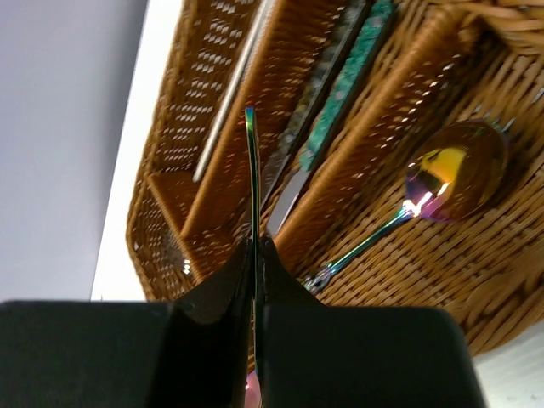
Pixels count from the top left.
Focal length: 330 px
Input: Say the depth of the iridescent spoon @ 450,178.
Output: Looks like 152 mm.
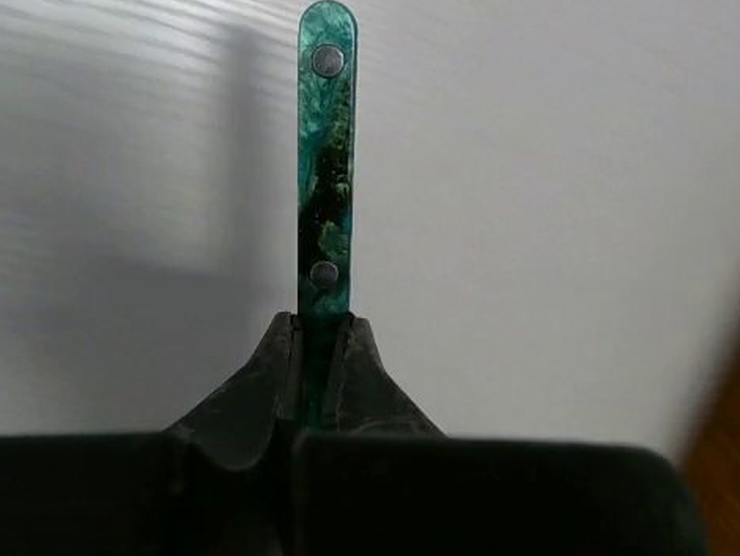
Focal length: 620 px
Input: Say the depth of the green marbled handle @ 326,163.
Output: Looks like 123 mm.
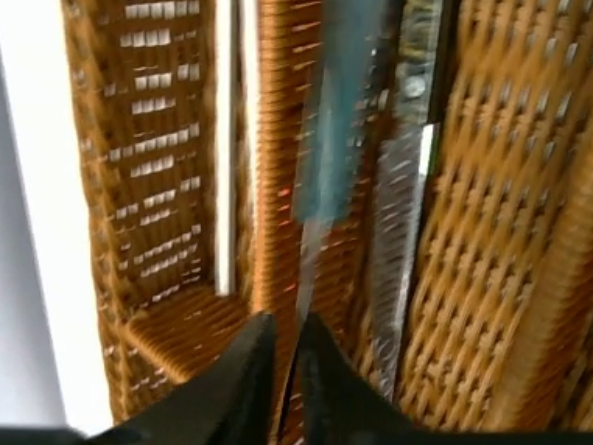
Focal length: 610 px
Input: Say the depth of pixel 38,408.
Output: Looks like 579 mm.
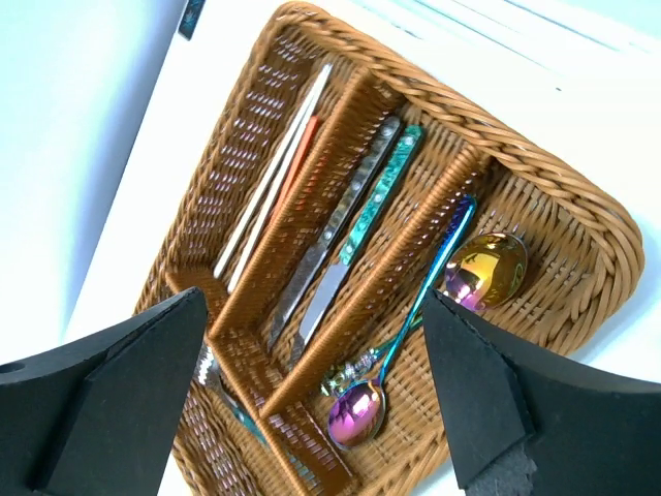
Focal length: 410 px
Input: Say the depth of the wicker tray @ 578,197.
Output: Looks like 186 mm.
